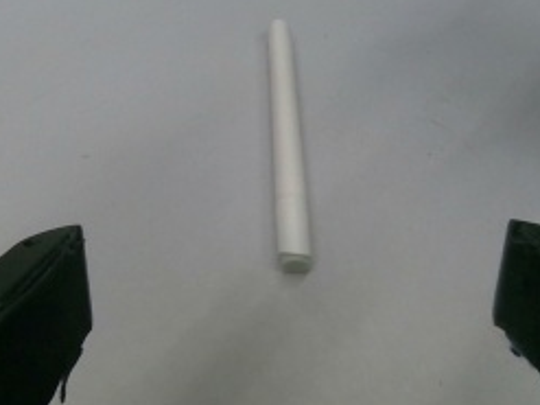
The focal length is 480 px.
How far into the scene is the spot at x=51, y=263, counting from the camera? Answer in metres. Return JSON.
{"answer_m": 0.076}
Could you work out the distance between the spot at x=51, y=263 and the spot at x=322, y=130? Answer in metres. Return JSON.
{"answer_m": 0.169}
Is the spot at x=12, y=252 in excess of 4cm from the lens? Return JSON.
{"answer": true}
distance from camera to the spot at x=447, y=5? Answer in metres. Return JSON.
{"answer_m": 0.295}
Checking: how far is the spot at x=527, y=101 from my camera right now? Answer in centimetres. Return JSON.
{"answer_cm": 24.9}
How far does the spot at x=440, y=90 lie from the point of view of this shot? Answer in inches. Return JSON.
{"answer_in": 9.8}
